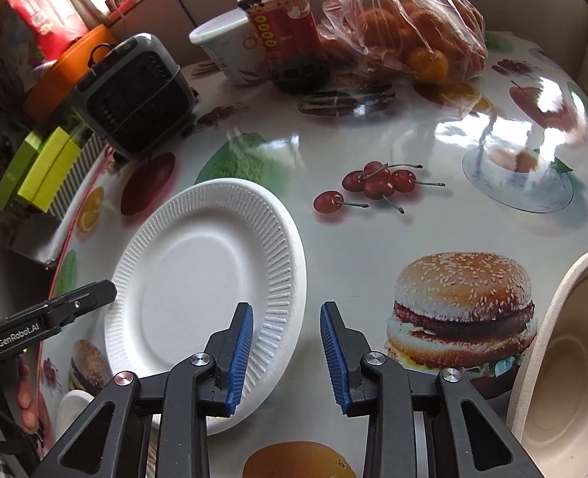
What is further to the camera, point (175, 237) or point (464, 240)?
point (175, 237)

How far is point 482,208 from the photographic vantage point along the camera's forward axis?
0.431ft

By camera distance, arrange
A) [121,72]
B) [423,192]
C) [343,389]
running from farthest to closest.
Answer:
[121,72]
[423,192]
[343,389]

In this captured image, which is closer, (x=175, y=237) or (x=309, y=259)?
(x=309, y=259)

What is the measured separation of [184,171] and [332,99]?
15.6 cm

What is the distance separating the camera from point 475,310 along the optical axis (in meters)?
0.110

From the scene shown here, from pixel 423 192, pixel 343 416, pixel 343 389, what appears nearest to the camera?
pixel 343 389

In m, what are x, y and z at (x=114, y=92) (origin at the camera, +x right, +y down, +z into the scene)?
(-0.180, -0.151, 0.184)

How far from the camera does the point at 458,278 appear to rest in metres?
0.120

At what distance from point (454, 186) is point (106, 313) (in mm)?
275

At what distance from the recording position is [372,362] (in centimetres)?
7.2

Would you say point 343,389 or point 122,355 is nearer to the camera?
point 343,389

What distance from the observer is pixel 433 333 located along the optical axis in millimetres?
113

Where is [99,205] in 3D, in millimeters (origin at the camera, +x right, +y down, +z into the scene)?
(-253, -45, 265)

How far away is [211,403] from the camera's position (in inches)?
2.35

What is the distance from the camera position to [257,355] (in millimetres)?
114

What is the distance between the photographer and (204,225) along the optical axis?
17.8 centimetres

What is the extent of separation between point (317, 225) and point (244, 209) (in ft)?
0.155

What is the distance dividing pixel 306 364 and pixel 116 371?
0.138 meters

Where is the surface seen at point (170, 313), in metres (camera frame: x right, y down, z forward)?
(-0.084, 0.051, 0.157)

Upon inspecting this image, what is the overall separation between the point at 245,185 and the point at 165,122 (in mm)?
176

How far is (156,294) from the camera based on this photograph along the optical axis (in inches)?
6.67

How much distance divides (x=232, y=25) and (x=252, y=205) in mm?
204
